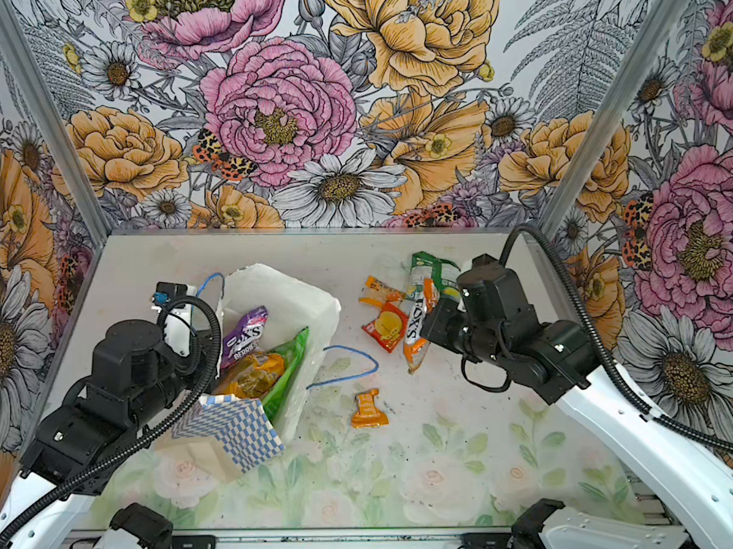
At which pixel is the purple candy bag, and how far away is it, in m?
(244, 336), 0.868 m
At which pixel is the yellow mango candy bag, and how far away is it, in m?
(258, 372), 0.839 m
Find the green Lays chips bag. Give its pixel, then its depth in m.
(293, 352), 0.841 m
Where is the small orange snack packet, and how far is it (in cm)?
(366, 414), 90.5 cm
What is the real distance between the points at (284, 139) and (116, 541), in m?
0.820
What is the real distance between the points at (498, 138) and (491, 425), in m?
0.632
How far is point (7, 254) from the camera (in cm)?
87.1
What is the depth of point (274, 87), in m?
0.964
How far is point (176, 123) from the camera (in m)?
1.016
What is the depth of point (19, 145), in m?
0.906
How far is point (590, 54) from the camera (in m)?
0.924
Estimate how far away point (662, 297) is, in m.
0.888
